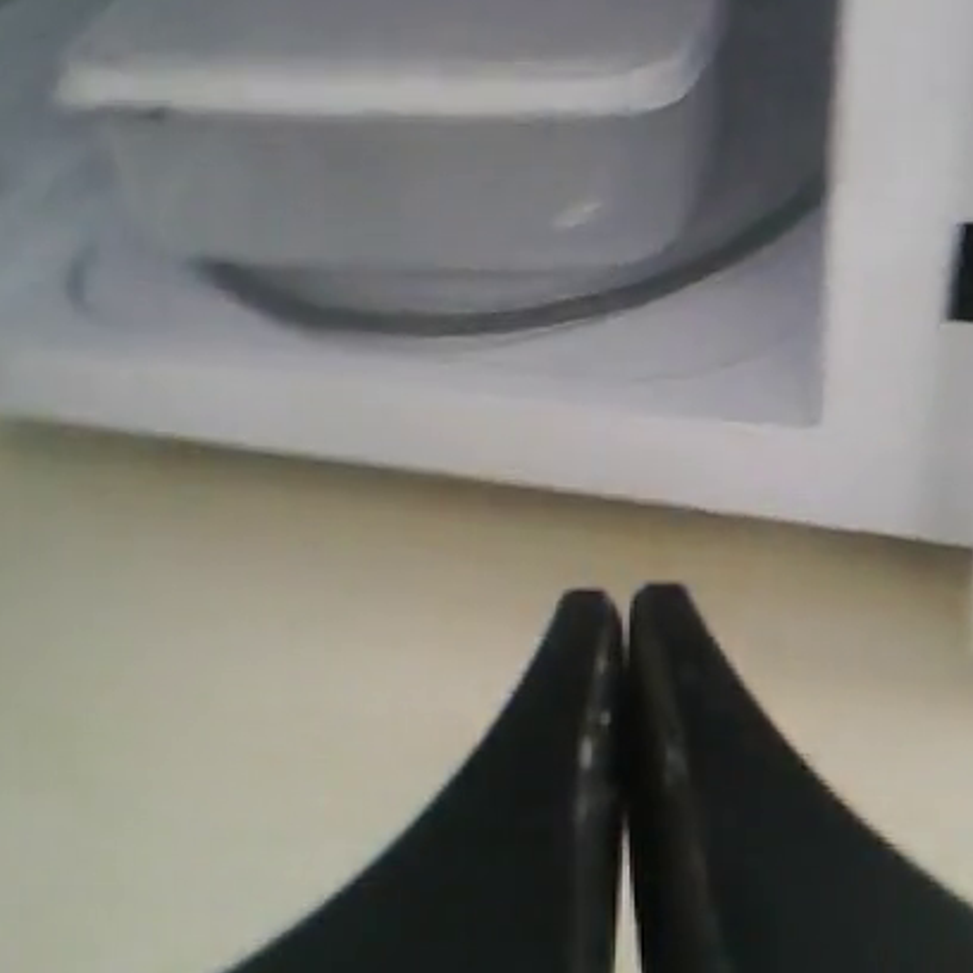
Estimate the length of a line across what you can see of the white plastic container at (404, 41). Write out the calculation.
Physical size: about 17.2 cm
Edges: (97, 114), (719, 94)
Apparent size = sqrt((719 - 97)^2 + (114 - 94)^2) = 622 px
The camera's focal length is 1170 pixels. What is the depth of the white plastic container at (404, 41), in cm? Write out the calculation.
Depth = focal length * physical size / apparent size = 1170 * 17.2 / 622 = 32.4 cm
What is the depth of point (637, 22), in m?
0.312
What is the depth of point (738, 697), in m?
0.093
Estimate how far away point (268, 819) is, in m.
0.286
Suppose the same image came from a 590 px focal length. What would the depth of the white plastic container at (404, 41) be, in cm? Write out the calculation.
Depth = focal length * physical size / apparent size = 590 * 17.2 / 622 = 16.3 cm
